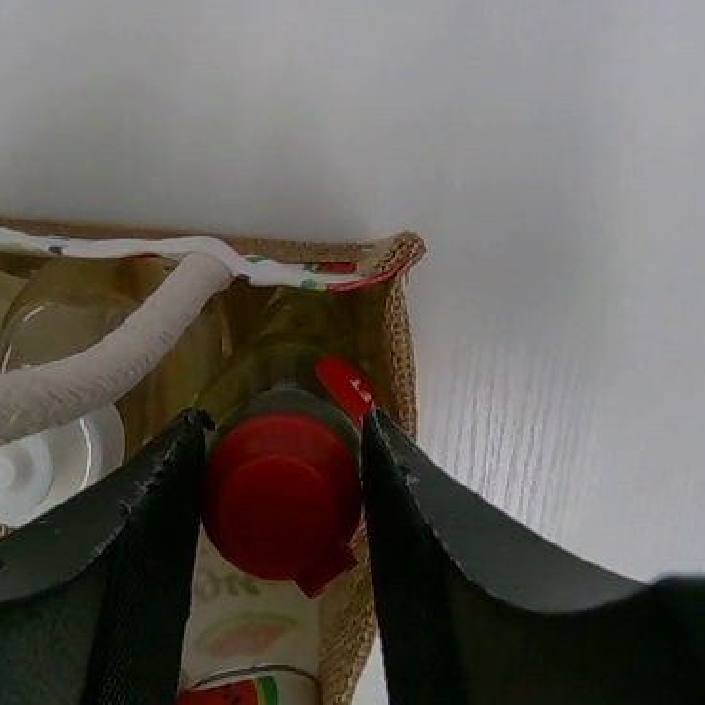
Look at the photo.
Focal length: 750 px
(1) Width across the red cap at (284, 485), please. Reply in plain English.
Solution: Somewhere near 2.6 cm.
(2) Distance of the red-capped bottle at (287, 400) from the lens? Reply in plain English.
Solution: Roughly 14.4 cm from the viewpoint.
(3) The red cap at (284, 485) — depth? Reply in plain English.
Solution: Close to 12.3 cm.
